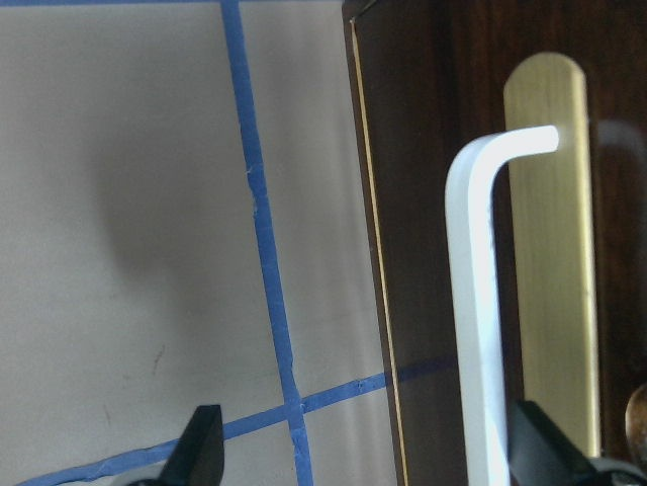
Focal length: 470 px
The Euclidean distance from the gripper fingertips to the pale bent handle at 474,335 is 5.0 centimeters.
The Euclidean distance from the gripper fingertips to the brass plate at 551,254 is 8.0 centimeters.
